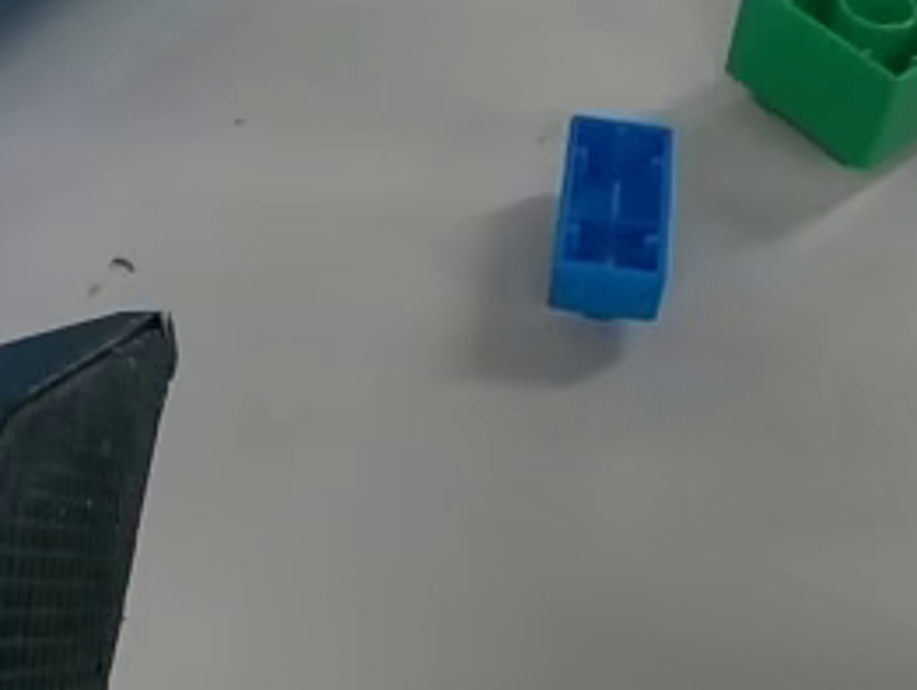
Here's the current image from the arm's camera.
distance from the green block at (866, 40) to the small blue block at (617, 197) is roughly 5 centimetres
